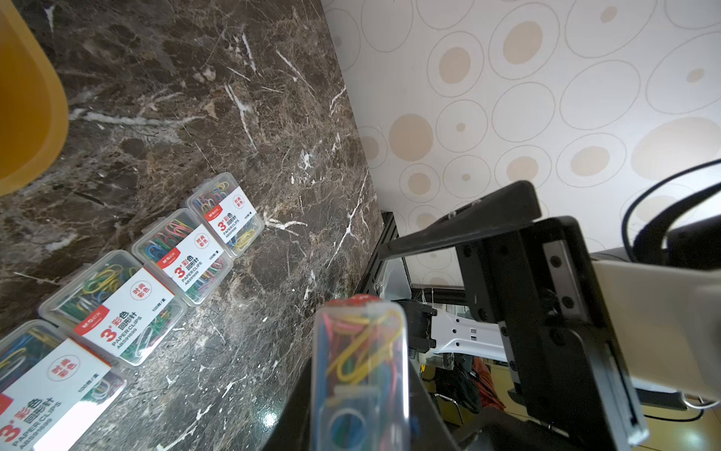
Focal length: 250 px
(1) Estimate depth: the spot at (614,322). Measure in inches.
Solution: approximately 4.8 inches
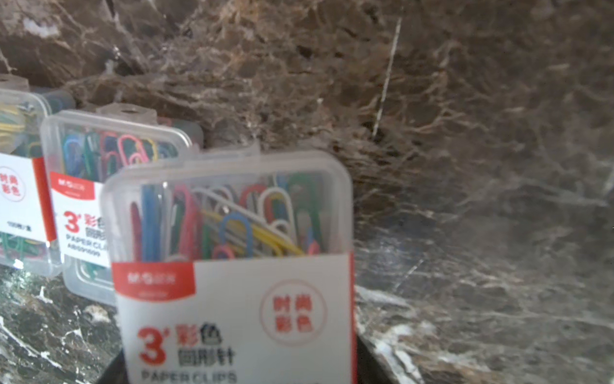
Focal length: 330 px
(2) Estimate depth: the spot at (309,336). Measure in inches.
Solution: approximately 2.7 inches
